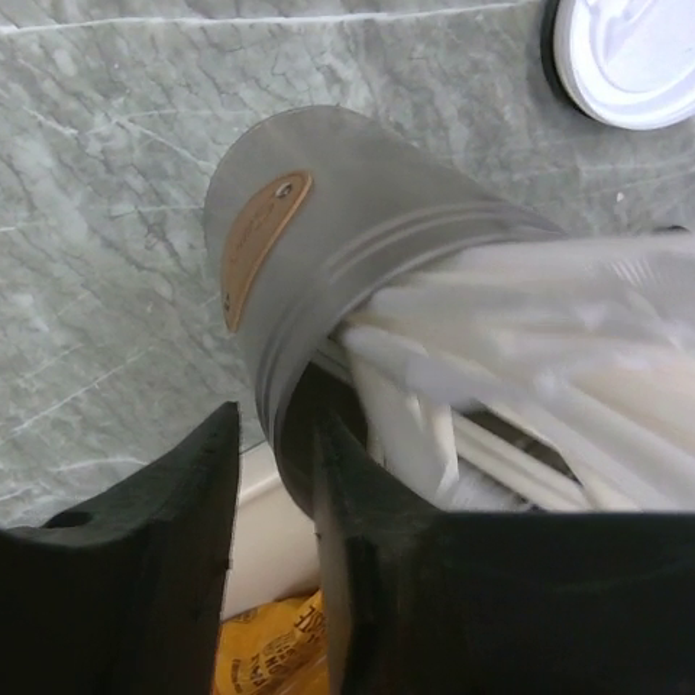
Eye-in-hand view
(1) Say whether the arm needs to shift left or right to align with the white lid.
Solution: Right.
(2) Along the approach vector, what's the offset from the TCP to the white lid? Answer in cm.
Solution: About 17.7 centimeters.
